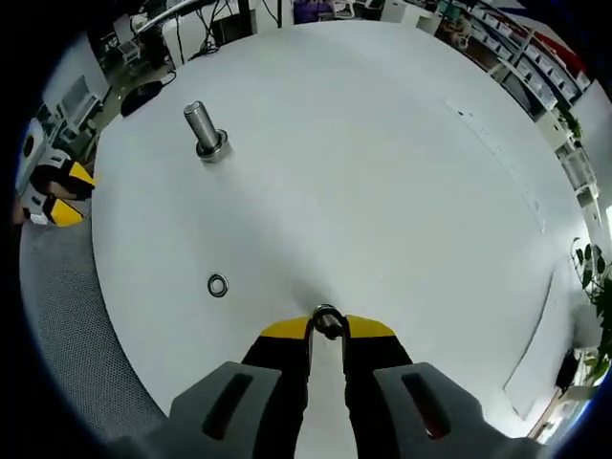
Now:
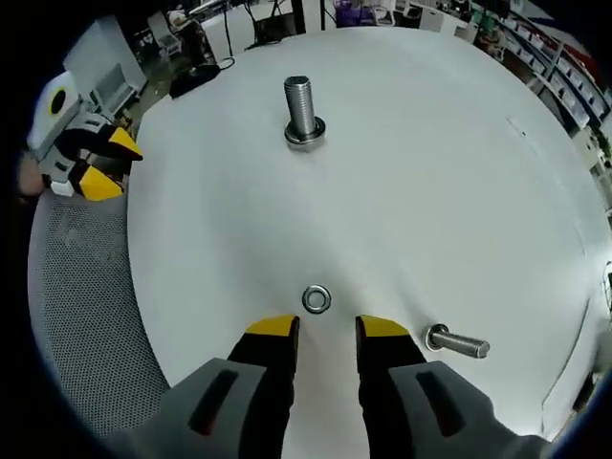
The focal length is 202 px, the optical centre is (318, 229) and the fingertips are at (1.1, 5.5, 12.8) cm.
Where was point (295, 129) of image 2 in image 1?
[202, 144]
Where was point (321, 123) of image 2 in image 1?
[225, 135]
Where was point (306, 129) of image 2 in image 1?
[211, 143]
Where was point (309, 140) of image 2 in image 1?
[215, 151]
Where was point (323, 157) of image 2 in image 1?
[230, 165]
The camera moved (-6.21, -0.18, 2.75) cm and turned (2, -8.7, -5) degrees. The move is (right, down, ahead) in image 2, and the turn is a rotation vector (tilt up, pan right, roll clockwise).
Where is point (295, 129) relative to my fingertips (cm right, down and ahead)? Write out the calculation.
In image 1: (202, 144)
Lens distortion: too large to triangulate
Estimated depth: about 15.9 cm
Right of the camera: about -2.0 cm
Down from the camera: about -8.6 cm
Offset = (right, down, depth) - fingertips = (-2.0, -8.6, 15.9) - (1.1, 5.5, 12.8) = (-3.1, -14.1, 3.1) cm
Would closing now pinch that exact spot? no
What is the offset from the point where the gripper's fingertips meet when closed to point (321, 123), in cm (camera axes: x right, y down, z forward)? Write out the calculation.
In image 1: (225, 135)
Lens distortion: too large to triangulate
Estimated depth: about 16.3 cm
Right of the camera: about 0.3 cm
Down from the camera: about -9.4 cm
Offset = (right, down, depth) - fingertips = (0.3, -9.4, 16.3) - (1.1, 5.5, 12.8) = (-0.8, -14.9, 3.5) cm
Would closing now pinch that exact spot? no
